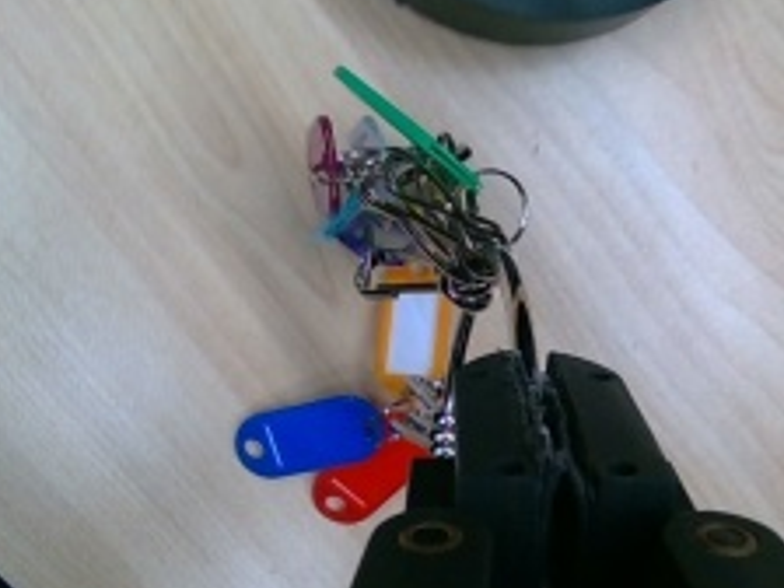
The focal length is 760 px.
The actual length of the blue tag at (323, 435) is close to 4.6 cm.
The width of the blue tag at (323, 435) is 2.2 cm.
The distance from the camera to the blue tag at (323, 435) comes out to 23.4 cm.
